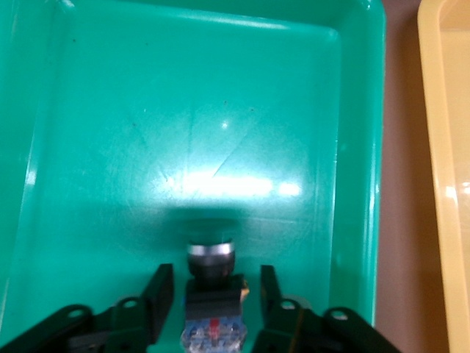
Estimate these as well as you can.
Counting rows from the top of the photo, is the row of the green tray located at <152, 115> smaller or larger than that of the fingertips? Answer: smaller
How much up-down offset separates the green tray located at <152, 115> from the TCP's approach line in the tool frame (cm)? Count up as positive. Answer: 9.8
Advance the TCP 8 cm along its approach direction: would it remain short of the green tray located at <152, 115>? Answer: nope
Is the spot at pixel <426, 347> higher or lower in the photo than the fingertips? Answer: lower
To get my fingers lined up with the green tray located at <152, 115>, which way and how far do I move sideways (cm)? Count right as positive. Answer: -4.8
